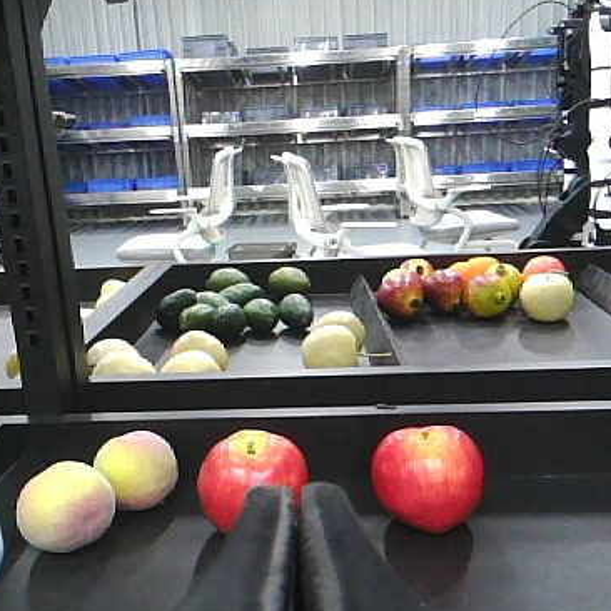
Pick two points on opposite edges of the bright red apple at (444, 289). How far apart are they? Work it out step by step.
Real size ≈ 7.6 cm
Edge pixels: (444, 269), (444, 313)
Apparent size = 313 - 269 = 44 px
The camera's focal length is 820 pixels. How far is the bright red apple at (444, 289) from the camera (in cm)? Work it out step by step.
Depth = focal length × real size / apparent size = 820 × 7.6 / 44 = 141.6 cm
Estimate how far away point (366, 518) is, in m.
0.758
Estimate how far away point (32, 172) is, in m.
0.821
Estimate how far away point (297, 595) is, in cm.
10.4
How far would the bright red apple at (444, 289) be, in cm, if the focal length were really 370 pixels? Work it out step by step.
Depth = focal length × real size / apparent size = 370 × 7.6 / 44 = 63.9 cm
